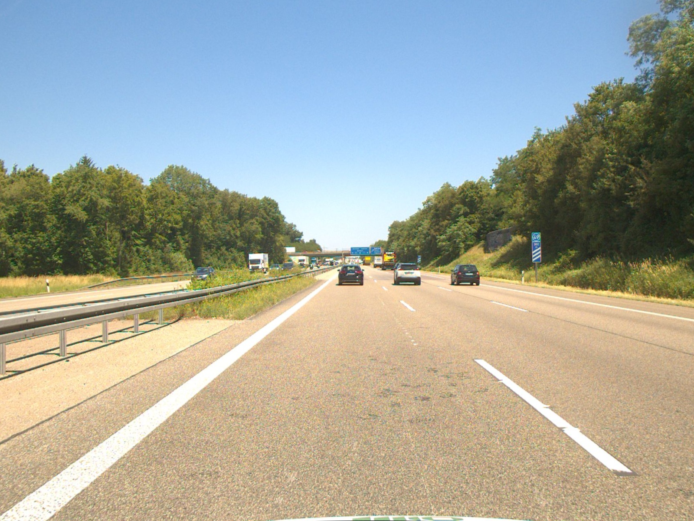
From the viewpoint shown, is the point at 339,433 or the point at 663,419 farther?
the point at 663,419

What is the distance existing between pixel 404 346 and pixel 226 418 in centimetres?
638

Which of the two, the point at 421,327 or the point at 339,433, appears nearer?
the point at 339,433

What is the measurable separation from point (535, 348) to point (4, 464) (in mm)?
9406

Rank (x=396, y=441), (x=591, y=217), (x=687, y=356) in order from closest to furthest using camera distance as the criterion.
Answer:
(x=396, y=441) → (x=687, y=356) → (x=591, y=217)

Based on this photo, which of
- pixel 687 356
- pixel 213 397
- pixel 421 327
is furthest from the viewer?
pixel 421 327

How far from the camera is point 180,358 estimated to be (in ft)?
37.2

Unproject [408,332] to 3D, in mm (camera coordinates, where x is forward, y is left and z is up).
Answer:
(15746, -1388, -1537)

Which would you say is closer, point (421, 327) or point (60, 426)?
point (60, 426)

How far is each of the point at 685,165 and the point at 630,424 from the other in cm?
3486

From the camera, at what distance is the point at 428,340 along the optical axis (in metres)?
14.0

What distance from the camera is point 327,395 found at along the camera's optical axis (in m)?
8.07

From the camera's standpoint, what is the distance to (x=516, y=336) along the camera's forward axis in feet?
48.0

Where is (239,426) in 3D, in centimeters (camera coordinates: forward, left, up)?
(656, 100, -147)

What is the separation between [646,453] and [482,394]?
2.73 m

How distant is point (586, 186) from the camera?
171 feet

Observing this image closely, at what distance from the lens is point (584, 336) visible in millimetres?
14837

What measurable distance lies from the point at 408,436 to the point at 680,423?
2.68 meters

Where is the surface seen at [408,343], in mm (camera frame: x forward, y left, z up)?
(13366, -1177, -1515)

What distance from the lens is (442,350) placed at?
12.4 m

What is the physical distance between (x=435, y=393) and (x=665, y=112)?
41.9 meters

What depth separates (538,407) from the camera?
7.34 m

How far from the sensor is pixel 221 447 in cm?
578
